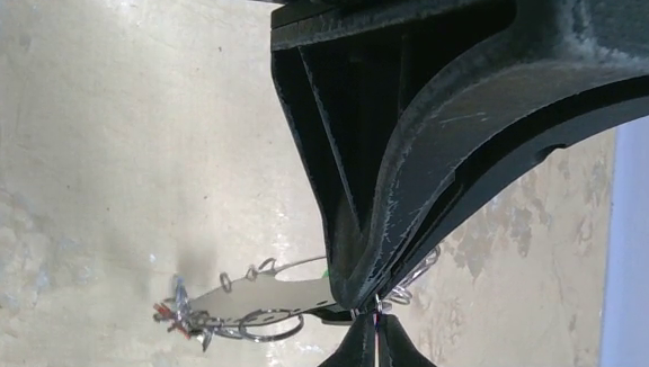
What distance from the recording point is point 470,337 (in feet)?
1.76

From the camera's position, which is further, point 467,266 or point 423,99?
point 467,266

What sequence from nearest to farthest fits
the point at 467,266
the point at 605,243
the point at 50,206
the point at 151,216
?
the point at 50,206 → the point at 151,216 → the point at 467,266 → the point at 605,243

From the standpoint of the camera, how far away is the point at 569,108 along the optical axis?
8.2 centimetres

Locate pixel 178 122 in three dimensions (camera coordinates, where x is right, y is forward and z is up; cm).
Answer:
(-10.7, 38.1, 4.5)

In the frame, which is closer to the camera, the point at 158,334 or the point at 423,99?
the point at 423,99

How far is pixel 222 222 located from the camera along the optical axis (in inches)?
15.73

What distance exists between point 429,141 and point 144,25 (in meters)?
0.34

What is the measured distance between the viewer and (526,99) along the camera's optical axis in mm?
71

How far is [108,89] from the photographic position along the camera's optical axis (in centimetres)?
35.8

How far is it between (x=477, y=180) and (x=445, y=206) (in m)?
0.01

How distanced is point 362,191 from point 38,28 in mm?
304

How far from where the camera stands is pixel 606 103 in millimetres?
76

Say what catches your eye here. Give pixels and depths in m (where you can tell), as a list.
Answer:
- flat silvery keyring [268,292]
- keys [172,316]: 0.378 m

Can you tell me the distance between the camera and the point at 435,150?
0.09 metres

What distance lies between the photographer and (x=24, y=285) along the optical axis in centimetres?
34.2

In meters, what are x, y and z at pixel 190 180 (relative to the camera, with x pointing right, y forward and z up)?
(-0.100, 0.387, 0.002)

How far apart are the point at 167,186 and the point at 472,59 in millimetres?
343
